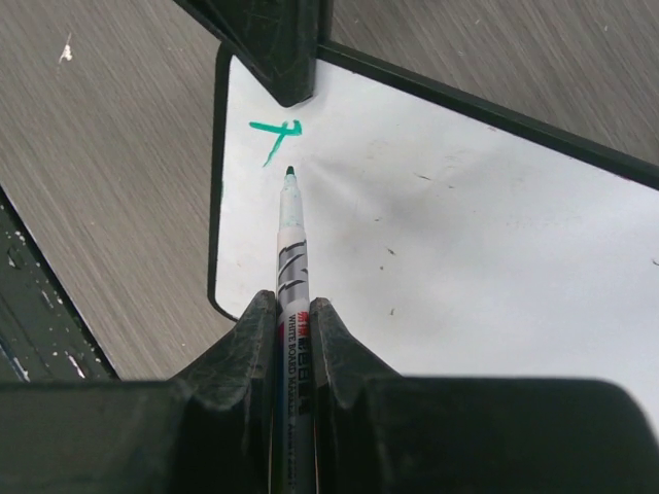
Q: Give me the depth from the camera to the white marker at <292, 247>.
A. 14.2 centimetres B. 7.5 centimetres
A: A. 14.2 centimetres
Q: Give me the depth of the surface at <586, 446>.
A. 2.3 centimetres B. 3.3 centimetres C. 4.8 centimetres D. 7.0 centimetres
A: B. 3.3 centimetres
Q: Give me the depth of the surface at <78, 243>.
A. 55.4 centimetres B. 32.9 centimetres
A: B. 32.9 centimetres
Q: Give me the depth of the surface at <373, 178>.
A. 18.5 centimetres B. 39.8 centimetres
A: A. 18.5 centimetres
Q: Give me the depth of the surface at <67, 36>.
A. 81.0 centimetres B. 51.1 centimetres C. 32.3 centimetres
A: C. 32.3 centimetres
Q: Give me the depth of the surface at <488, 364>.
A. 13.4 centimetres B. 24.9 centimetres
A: B. 24.9 centimetres
